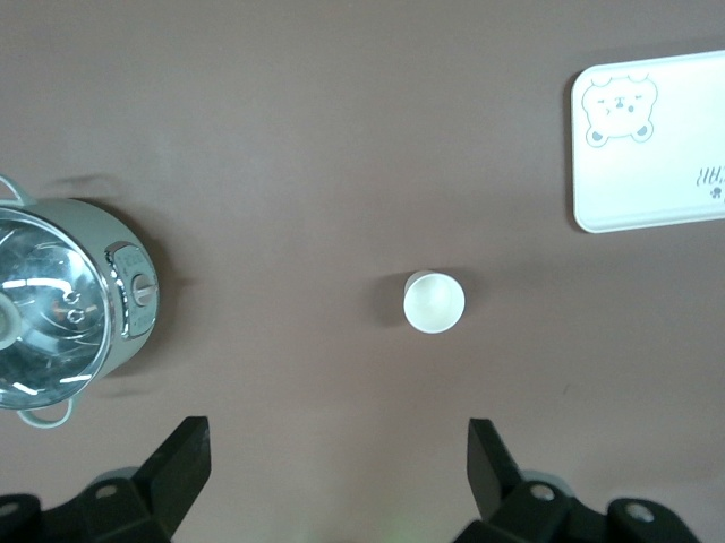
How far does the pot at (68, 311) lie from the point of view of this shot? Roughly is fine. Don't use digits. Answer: five hundred sixty-four millimetres
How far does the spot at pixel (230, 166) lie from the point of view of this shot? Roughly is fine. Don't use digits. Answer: five hundred ninety-nine millimetres
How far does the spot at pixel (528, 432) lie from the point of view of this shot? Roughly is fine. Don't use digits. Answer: six hundred eighty-five millimetres
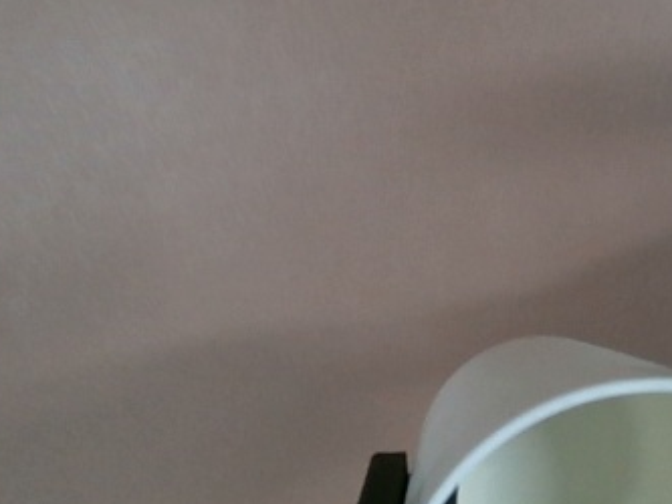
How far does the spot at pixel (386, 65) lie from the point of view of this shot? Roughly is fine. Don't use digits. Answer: two hundred eighty-six millimetres
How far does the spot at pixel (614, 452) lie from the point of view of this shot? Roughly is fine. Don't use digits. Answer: one hundred ninety-six millimetres
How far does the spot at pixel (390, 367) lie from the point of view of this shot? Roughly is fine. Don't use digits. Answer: three hundred seven millimetres
